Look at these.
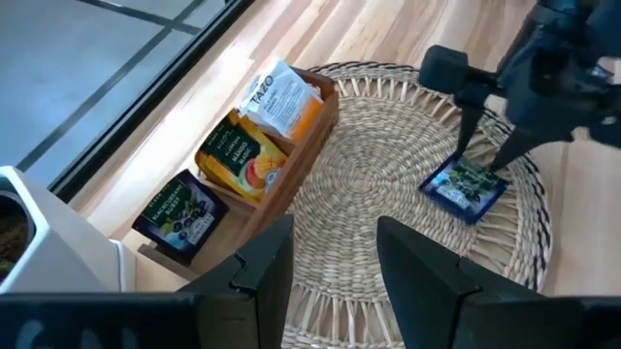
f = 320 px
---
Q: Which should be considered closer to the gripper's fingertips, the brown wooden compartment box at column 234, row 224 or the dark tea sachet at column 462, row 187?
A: brown wooden compartment box
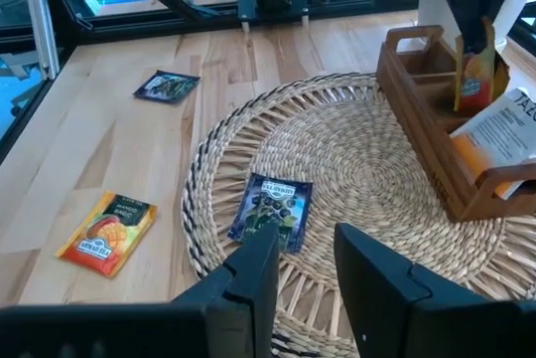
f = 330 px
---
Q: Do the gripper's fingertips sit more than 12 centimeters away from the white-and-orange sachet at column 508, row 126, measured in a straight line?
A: yes
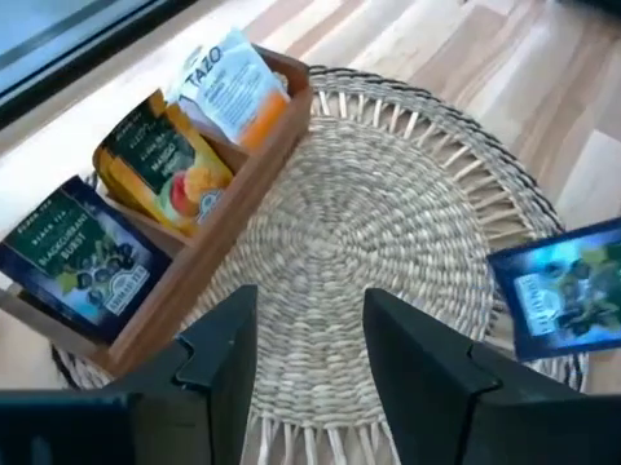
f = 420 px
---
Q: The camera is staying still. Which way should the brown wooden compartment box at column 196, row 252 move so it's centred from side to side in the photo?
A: right
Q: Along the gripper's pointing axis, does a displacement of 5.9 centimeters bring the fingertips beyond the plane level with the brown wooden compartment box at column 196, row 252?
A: no
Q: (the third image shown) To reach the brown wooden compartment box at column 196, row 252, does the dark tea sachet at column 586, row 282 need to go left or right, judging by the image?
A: left
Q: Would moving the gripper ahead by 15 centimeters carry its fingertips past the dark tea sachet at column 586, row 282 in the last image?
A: yes
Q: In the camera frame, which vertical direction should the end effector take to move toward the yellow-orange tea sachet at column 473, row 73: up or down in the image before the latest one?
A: up
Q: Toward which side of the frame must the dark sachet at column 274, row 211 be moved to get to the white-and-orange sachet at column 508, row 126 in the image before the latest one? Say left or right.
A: right
